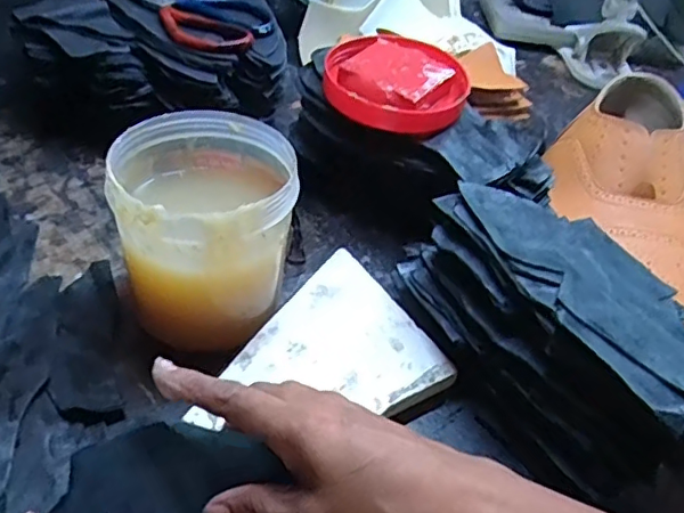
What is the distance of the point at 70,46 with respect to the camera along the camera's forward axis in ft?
1.852

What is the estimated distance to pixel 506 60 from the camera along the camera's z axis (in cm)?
86.0

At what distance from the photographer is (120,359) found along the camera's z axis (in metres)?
0.442

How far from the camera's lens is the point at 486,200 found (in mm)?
451

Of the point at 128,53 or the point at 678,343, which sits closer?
the point at 678,343

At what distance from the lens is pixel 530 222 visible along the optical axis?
442mm

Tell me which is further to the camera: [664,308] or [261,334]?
[261,334]

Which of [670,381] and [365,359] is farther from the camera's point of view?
[365,359]

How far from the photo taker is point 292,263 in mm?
523

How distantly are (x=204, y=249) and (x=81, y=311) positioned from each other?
14.3cm

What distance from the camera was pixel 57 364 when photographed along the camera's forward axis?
42.9cm

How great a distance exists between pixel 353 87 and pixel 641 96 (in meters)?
0.354

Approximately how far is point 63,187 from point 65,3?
175 millimetres

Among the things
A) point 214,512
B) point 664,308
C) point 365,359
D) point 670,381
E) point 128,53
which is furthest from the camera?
point 128,53

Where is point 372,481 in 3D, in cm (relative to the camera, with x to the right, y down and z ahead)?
(1.3, 9.8, 28.1)

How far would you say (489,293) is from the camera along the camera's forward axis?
1.346ft

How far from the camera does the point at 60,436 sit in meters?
0.392

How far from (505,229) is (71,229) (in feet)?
1.156

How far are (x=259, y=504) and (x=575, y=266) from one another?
0.797 ft

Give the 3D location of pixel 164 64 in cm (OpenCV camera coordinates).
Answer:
(-16.0, -17.3, 58.2)

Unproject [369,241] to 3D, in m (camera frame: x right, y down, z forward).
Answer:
(0.025, -0.014, 0.579)

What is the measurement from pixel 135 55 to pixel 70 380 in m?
0.311

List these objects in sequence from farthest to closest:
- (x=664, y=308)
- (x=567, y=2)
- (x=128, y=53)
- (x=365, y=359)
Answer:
(x=567, y=2) > (x=128, y=53) > (x=365, y=359) > (x=664, y=308)
